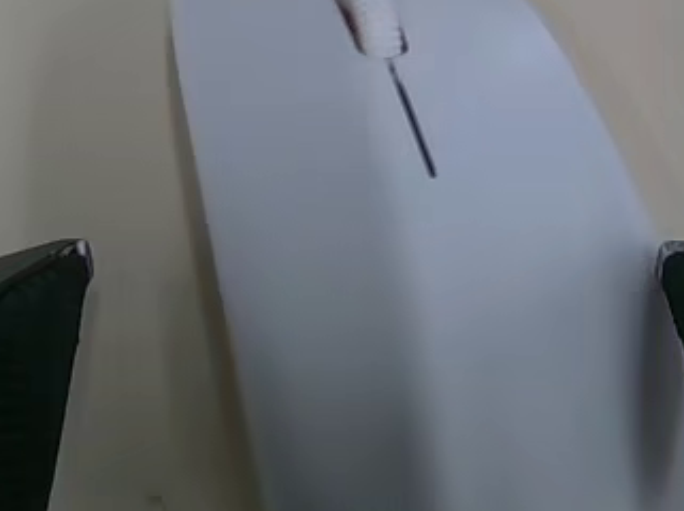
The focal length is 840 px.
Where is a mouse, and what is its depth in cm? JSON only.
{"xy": [437, 320], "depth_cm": 8.5}
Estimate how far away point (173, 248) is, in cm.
12.1
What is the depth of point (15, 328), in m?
0.08
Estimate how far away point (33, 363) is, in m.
0.08
